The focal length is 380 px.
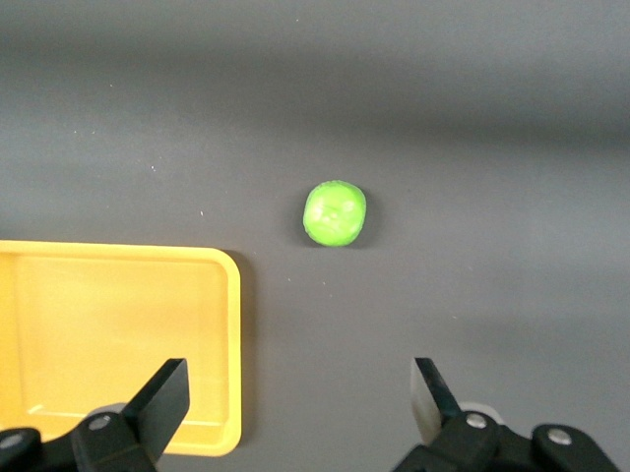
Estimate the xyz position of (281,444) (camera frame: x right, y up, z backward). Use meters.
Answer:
(-0.048, -0.272, -0.496)

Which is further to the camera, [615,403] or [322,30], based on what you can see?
[615,403]

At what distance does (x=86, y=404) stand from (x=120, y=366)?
7.6 cm

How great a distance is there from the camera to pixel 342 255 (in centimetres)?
46.0

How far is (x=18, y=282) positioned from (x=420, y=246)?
512mm

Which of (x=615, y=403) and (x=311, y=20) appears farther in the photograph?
(x=615, y=403)

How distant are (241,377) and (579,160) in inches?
18.95

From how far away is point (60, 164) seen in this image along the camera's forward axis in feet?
1.525

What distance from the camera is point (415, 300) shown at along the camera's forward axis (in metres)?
0.462

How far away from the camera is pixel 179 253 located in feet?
1.470

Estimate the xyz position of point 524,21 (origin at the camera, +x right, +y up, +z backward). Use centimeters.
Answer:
(22.9, 24.0, -41.7)

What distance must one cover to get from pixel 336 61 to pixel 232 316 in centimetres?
31.8

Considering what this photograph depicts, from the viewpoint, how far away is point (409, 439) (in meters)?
0.486

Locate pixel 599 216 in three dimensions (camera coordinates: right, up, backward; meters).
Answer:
(0.328, 0.024, -0.438)

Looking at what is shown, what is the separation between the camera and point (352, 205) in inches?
15.15

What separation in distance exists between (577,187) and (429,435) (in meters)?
0.427

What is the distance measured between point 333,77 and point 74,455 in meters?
0.422

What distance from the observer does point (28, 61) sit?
45.2 centimetres

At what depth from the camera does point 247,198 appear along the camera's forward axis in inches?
18.01

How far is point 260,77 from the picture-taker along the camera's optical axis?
439 mm

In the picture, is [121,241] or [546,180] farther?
[121,241]
